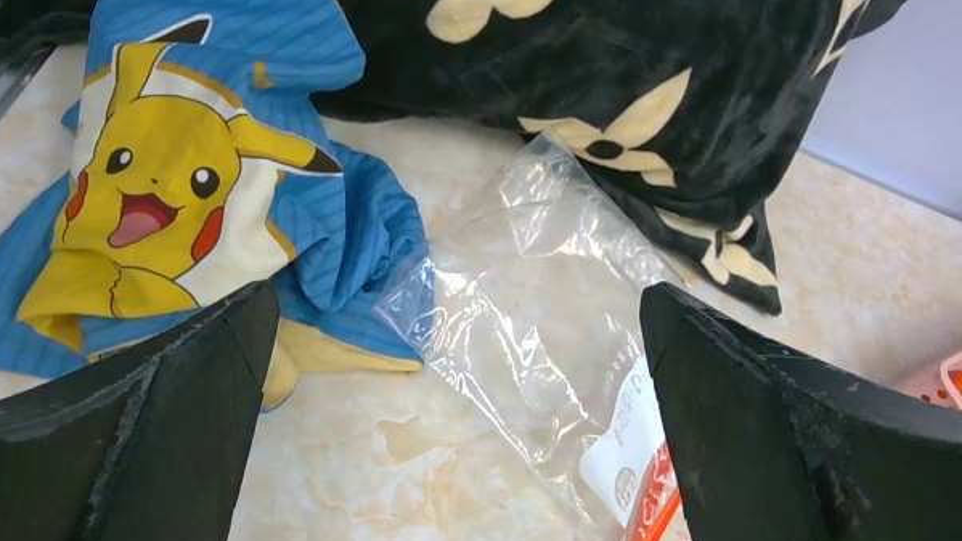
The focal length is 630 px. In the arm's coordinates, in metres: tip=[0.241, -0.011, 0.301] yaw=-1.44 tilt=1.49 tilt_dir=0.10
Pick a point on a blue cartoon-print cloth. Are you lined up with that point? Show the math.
Blue cartoon-print cloth: at (217, 32)
Where the gripper would land, going straight down: (288, 510)
Offset right in the image ≈ -0.103 m
Offset up in the image ≈ 0.268 m
Image right, in the arm's axes = (cos(yaw), sin(yaw)) = (cos(-1.44), sin(-1.44)) = (0.130, -0.991)
Image up, in the arm's axes = (-sin(yaw), cos(yaw)) = (0.991, 0.130)
Move = offset right · image right + offset up · image up = -0.103 · (0.130, -0.991) + 0.268 · (0.991, 0.130) = (0.252, 0.137) m
New position = tip + move = (0.241, -0.011) + (0.252, 0.137) = (0.493, 0.126) m
Length of the move = √(0.252² + 0.137²) = 0.287 m
Lined up (within 0.02 m)? 0.287 ≥ 0.02, so no
